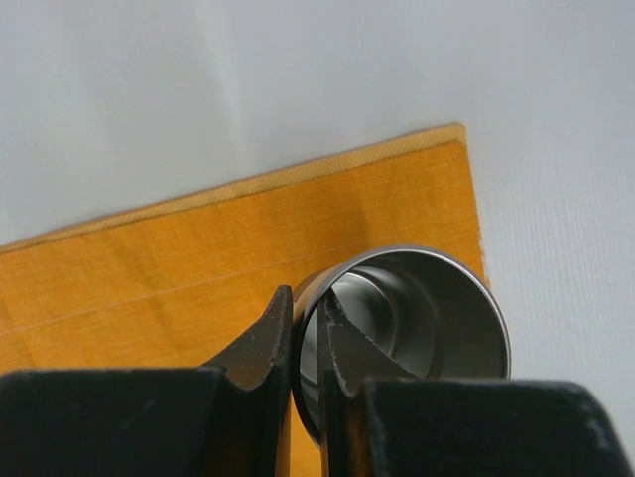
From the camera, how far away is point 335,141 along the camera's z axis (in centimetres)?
22.5

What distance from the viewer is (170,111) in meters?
0.219

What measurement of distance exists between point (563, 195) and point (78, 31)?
11.58 inches

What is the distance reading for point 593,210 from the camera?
237 mm

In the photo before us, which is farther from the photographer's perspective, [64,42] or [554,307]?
[554,307]

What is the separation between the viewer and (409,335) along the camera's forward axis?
0.683 feet

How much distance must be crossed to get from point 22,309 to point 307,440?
0.697 feet

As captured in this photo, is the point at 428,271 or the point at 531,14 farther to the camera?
the point at 531,14

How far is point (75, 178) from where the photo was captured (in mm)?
223

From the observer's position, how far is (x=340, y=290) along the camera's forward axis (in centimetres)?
22.2

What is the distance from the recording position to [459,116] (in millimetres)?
225

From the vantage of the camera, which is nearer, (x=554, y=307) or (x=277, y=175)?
(x=277, y=175)

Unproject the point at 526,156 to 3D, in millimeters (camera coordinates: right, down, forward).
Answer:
(125, -51, 230)

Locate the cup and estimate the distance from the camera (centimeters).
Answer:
[437, 318], 18.6 centimeters

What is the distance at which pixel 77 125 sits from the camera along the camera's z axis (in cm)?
21.8

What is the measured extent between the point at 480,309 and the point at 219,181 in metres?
0.155

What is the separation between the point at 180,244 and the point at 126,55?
0.109m

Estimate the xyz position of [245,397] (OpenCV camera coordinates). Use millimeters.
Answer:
(-7, 15, 38)
